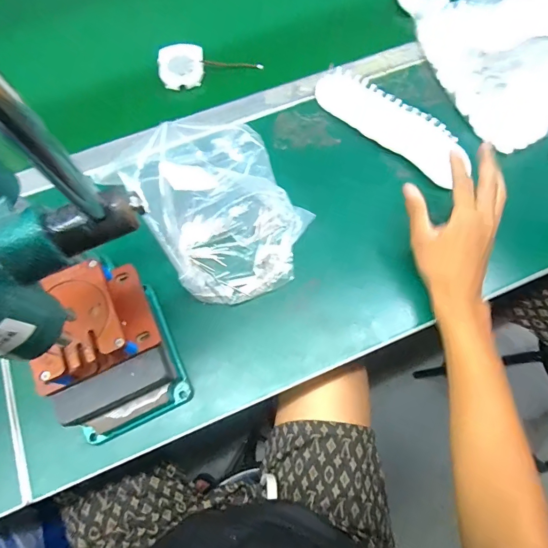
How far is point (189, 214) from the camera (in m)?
0.395
